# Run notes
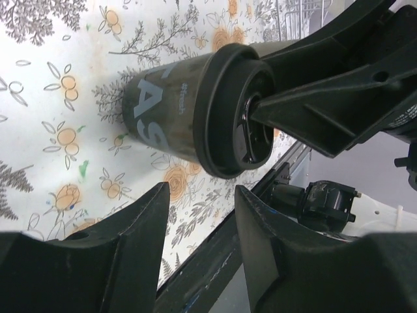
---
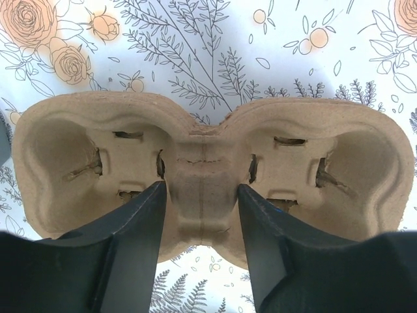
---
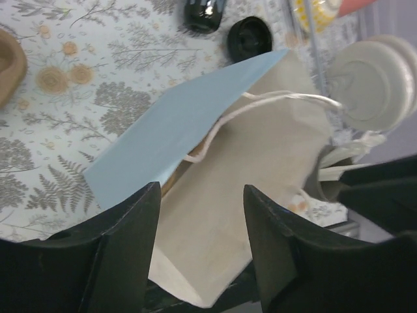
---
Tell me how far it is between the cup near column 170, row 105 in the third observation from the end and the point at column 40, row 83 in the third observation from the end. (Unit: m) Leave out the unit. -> 0.083
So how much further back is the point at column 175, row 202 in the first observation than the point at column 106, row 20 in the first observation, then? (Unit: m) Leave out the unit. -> 0.100
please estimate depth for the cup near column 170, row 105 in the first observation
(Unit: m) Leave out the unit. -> 0.164
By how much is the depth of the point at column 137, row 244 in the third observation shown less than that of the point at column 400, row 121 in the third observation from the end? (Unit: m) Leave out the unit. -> 0.104
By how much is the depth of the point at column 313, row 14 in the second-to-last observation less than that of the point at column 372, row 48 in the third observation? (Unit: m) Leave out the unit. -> 0.333
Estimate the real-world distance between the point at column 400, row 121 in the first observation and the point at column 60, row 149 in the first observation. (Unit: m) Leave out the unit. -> 0.261
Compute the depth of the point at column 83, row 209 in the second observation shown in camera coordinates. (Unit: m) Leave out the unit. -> 0.169
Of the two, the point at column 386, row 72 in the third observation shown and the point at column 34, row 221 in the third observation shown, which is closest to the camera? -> point at column 34, row 221 in the third observation shown
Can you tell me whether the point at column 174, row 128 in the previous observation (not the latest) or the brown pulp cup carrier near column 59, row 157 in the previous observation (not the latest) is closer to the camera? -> point at column 174, row 128 in the previous observation (not the latest)
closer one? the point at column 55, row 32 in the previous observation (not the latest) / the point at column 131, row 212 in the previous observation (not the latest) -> point at column 131, row 212 in the previous observation (not the latest)
